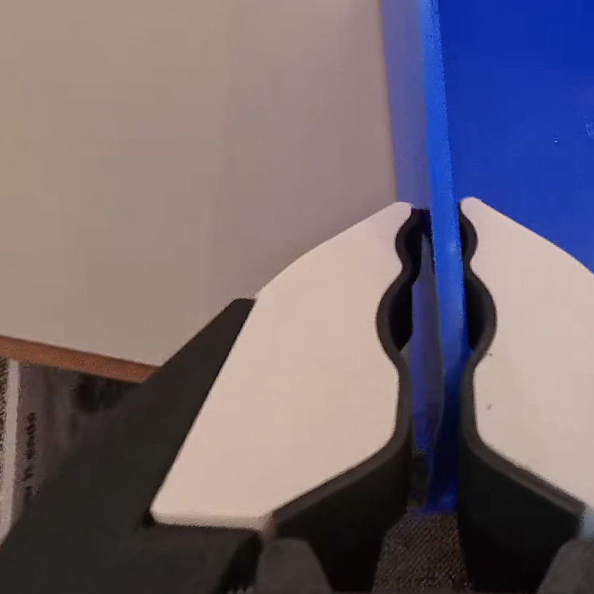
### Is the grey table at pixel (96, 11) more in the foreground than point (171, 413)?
no

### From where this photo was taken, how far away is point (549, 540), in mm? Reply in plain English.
The z-distance from the camera to point (549, 540) is 64 mm.

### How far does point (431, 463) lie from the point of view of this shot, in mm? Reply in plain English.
Point (431, 463) sits 121 mm from the camera.

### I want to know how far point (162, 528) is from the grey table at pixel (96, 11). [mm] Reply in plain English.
The real-world distance between point (162, 528) and the grey table at pixel (96, 11) is approximately 238 mm.

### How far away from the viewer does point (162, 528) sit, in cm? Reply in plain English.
Seen from the camera, point (162, 528) lies at a depth of 7 cm.

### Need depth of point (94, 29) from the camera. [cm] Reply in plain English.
The camera sees point (94, 29) at a depth of 25 cm.

